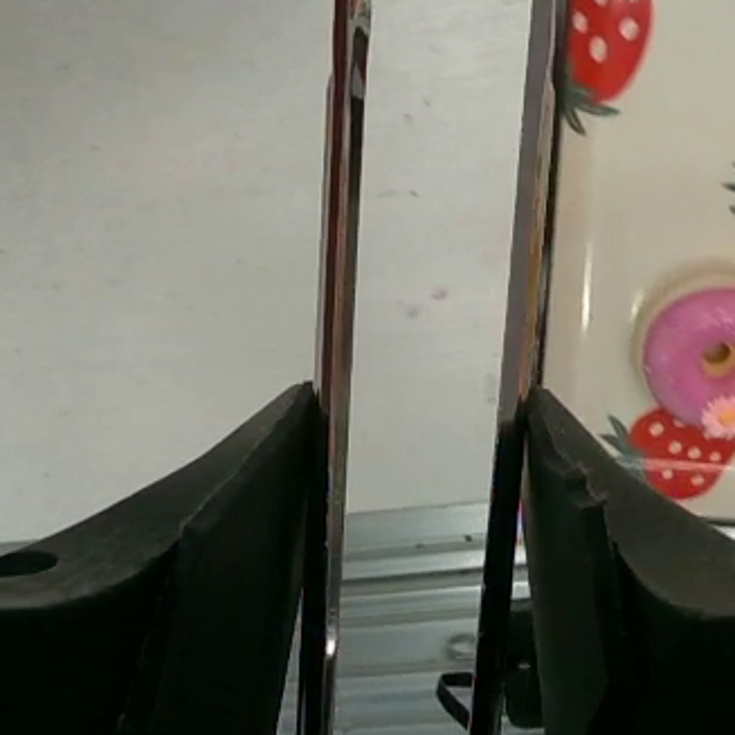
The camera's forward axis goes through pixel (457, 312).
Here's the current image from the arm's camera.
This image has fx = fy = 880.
In the camera frame (x right, y up, z backward), what are the coordinates of the pink doughnut if the origin is placed at the point where the gripper's fingertips meet? Use millimeters.
Answer:
(116, 4, -222)
